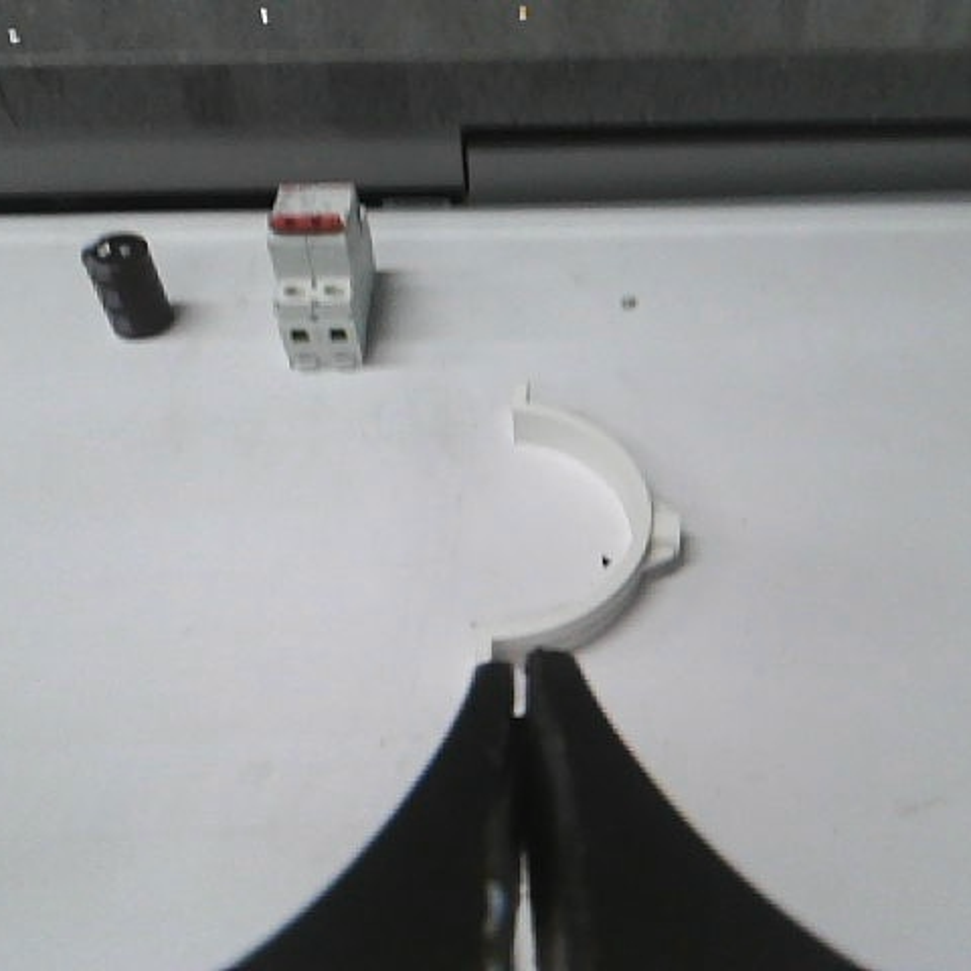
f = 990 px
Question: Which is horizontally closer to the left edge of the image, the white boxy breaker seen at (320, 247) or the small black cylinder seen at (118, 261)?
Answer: the small black cylinder

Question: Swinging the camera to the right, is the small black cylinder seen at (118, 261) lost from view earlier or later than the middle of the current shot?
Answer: earlier

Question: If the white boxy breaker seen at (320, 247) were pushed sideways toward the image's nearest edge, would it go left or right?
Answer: left

